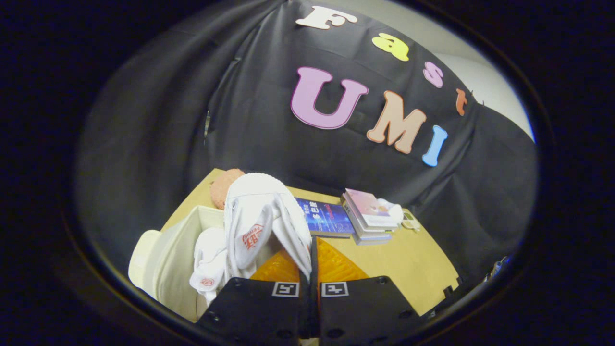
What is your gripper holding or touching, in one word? Cloth
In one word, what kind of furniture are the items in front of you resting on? Table
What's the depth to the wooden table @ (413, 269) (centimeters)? approx. 37.5 cm
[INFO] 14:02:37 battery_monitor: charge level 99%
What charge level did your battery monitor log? It logged 99%.
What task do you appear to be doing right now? I seem to be moving a white cloth item into or out of a pale bin.
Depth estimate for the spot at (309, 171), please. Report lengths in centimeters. approx. 77.7 cm
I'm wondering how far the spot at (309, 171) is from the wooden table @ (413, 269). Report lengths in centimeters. approx. 68.1 cm
